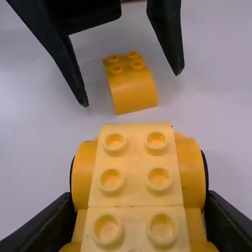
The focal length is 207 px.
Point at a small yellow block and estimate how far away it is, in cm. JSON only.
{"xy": [133, 94], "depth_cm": 15.0}
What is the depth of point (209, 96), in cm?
16.1
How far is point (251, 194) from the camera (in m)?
0.108
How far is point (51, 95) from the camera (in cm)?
17.7
